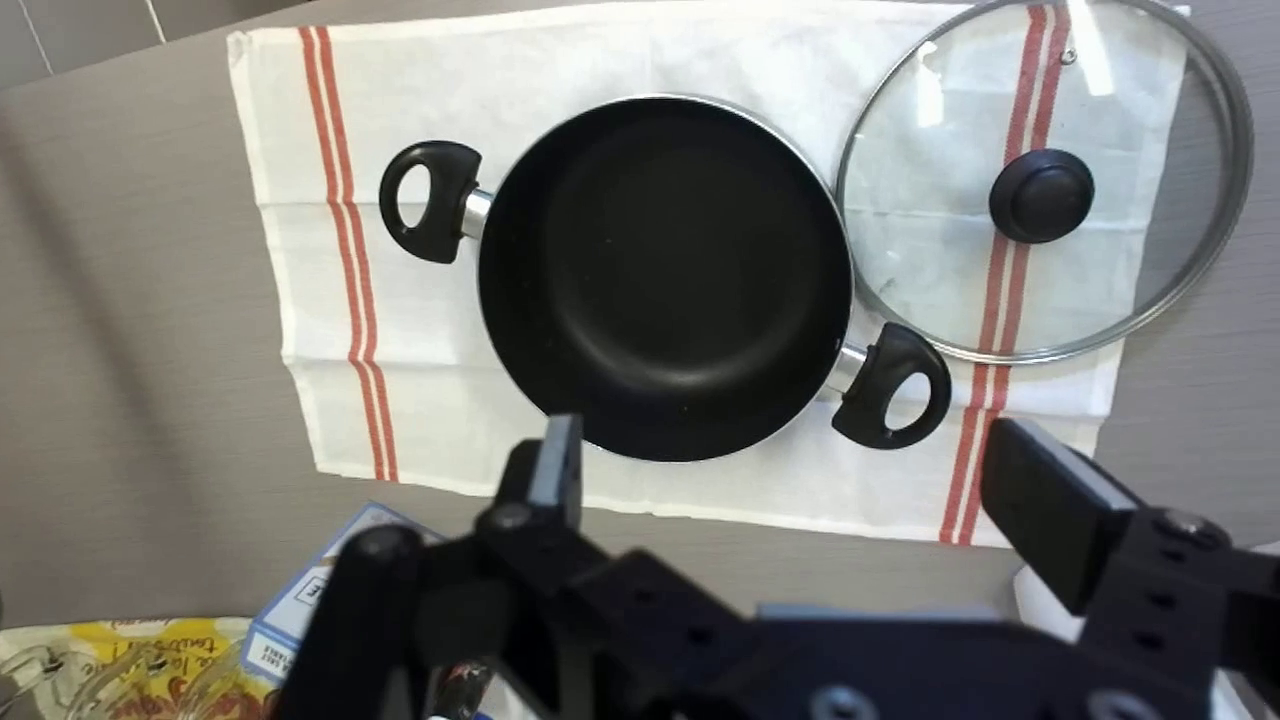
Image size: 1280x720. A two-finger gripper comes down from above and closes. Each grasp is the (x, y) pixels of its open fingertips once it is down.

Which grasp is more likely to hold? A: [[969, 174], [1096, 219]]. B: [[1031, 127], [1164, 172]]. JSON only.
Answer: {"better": "A", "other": "slips"}

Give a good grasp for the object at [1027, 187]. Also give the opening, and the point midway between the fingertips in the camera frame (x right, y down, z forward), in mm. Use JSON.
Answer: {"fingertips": [[988, 243], [1084, 139]], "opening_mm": 80, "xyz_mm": [252, -109, 472]}

